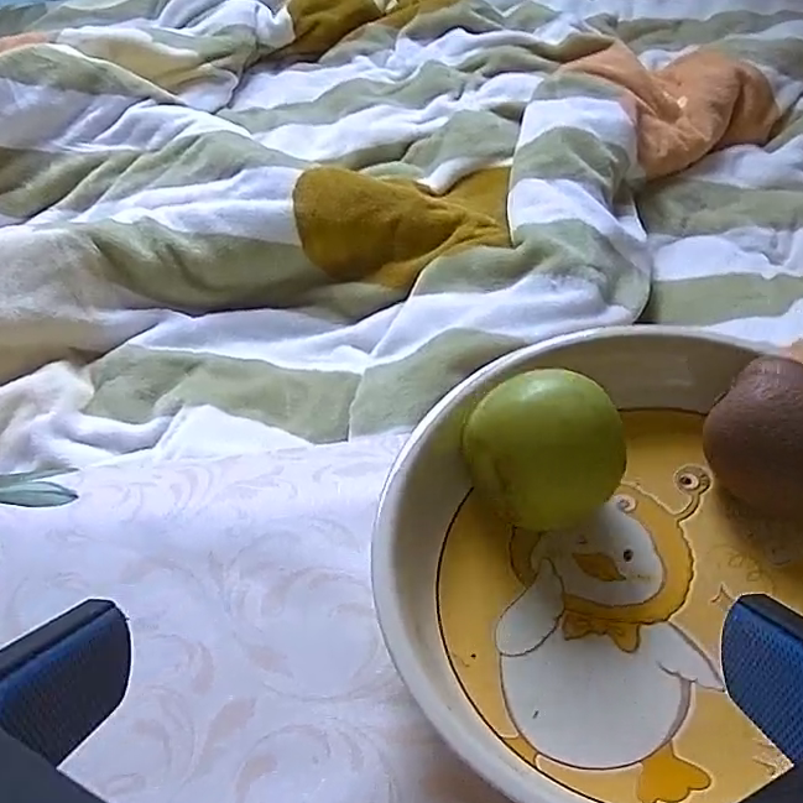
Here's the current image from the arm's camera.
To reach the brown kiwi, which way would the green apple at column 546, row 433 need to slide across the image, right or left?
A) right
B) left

A

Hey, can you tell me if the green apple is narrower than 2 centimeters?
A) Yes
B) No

B

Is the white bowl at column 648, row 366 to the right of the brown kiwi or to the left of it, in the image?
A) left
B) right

A

